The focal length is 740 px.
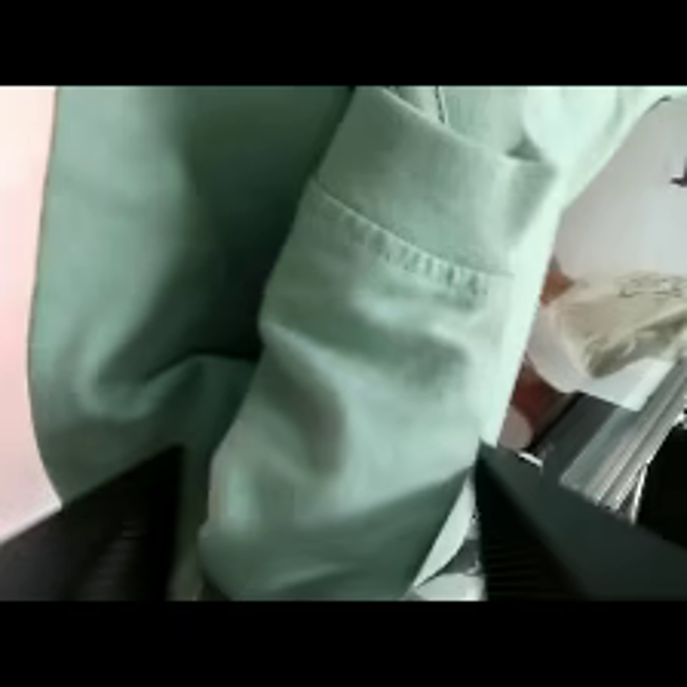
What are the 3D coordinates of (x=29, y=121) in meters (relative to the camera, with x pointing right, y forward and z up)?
(-0.052, 0.131, 0.042)

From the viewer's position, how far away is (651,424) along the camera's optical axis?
76.1 cm

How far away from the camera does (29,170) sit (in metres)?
0.13

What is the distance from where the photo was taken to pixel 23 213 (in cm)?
13.6

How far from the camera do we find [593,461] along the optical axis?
62.4cm

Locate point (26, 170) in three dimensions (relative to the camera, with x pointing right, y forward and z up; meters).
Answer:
(-0.054, 0.134, 0.034)

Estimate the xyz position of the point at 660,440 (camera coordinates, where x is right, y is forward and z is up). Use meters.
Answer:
(0.349, 0.754, -0.087)

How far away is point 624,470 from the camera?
2.299 ft

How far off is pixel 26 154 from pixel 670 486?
0.75 meters

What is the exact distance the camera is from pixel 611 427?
2.089 feet

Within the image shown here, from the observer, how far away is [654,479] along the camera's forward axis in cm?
75.0

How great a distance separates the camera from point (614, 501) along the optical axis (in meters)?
0.68

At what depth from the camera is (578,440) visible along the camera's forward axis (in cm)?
57.8
